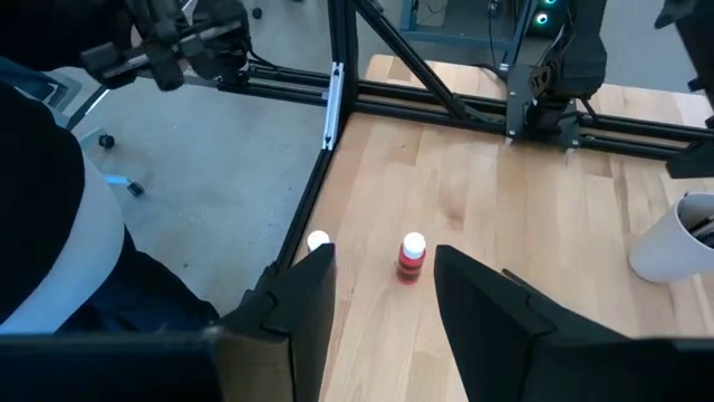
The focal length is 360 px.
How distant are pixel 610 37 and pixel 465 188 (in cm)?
232.6

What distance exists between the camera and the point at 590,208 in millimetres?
574

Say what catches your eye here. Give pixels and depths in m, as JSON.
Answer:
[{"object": "red bottle", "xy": [412, 257], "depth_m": 0.448}]

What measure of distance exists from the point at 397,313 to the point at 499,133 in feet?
1.265

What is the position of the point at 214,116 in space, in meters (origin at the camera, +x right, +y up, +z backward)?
(-0.748, 0.433, -1.925)

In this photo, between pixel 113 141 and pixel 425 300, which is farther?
pixel 113 141

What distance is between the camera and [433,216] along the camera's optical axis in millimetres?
577

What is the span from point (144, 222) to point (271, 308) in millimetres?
1756

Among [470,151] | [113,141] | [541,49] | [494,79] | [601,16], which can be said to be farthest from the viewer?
[541,49]

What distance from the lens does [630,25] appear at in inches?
89.24

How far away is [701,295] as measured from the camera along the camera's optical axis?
0.491 m

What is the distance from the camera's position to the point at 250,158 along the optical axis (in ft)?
5.766

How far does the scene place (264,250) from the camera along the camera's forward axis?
4.852 ft

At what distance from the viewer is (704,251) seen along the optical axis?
408 millimetres

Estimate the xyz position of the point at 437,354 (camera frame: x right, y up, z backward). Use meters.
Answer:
(0.106, -0.200, -0.462)

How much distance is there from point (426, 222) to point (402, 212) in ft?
0.138

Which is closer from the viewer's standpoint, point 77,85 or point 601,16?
point 601,16

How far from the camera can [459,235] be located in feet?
1.826
